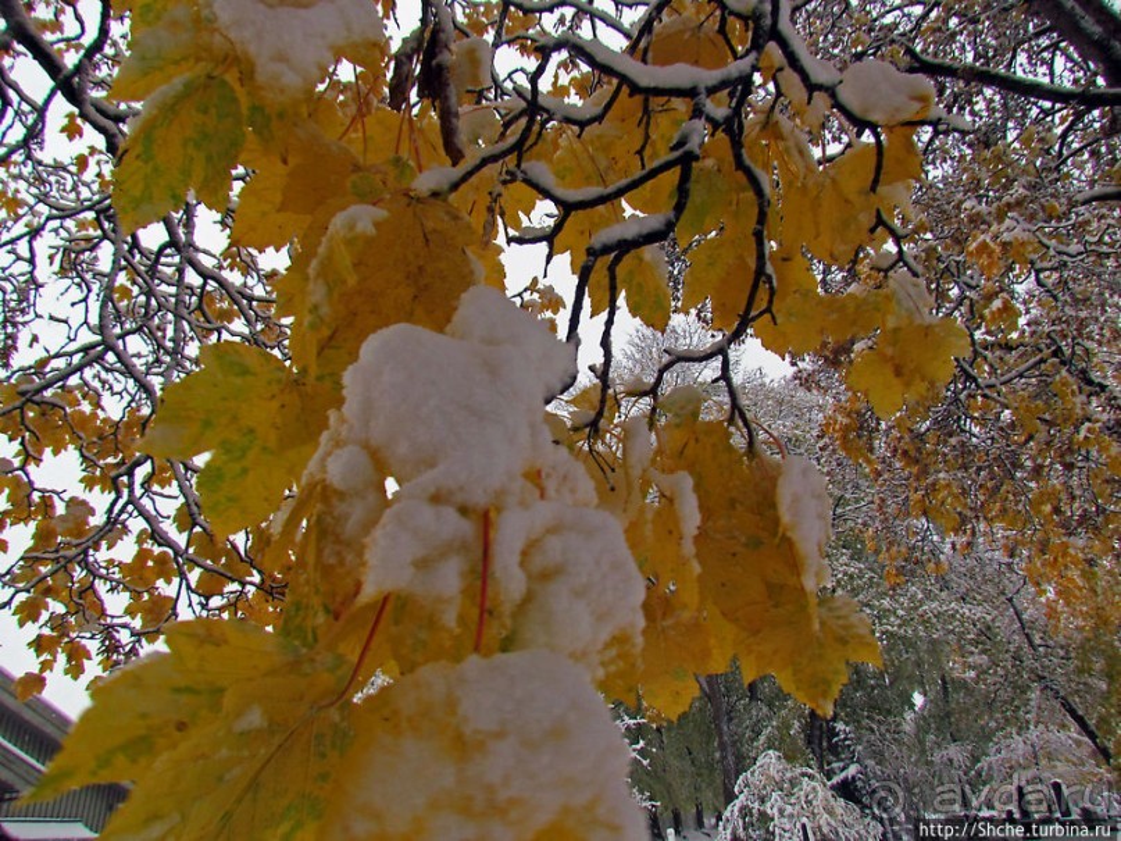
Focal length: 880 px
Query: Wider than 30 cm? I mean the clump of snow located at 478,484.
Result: no
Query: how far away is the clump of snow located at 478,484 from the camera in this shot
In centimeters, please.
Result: roughly 37.0 cm
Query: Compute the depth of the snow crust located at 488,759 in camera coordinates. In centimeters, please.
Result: roughly 32.4 cm
